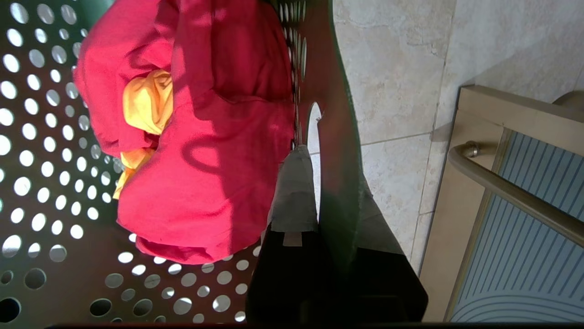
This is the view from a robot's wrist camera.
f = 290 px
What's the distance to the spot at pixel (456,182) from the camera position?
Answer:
62.3 cm
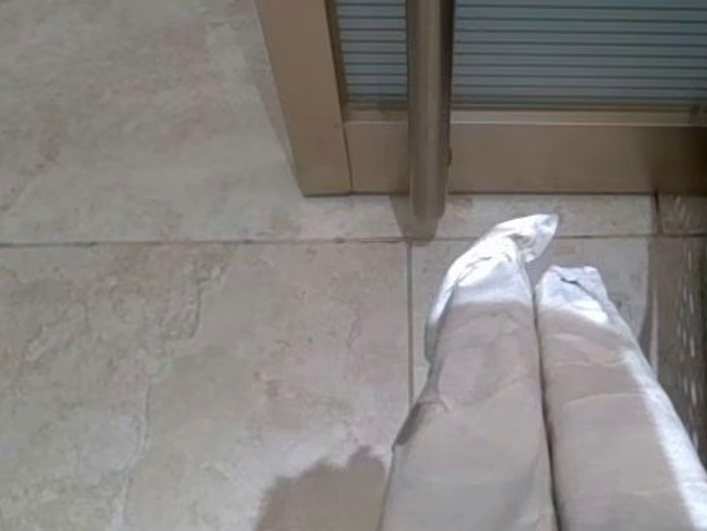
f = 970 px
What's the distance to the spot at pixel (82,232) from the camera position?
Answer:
83.3 cm
